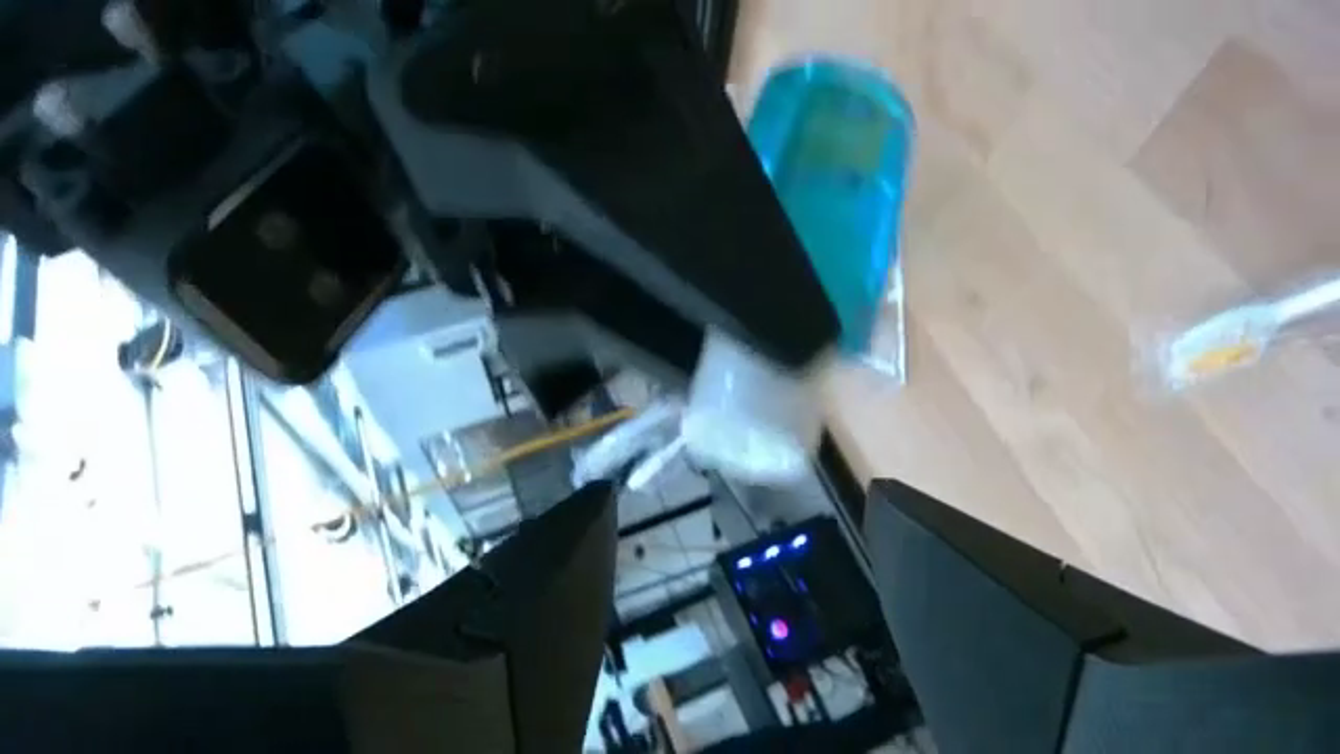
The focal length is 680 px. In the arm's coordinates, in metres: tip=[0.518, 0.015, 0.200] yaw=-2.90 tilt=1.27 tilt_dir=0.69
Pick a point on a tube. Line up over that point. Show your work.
Tube: at (840, 179)
Going straight down, the gripper lands: right of the image
Error right in the image ≈ -0.040 m
Error up in the image ≈ 0.029 m
Image right, in the arm's axes = (cos(yaw), sin(yaw)) = (cos(-2.90), sin(-2.90)) = (-0.971, -0.239)
Image up, in the arm's axes = (-sin(yaw), cos(yaw)) = (0.239, -0.971)
Move = error right · image right + error up · image up = -0.040 · (-0.971, -0.239) + 0.029 · (0.239, -0.971) = (0.046, -0.019) m
New position = tip + move = (0.518, 0.015) + (0.046, -0.019) = (0.564, -0.004) m
Length of the move = √(0.046² + (-0.019)²) = 0.050 m
Lined up already (within 0.02 m)? 0.050 ≥ 0.02, so no
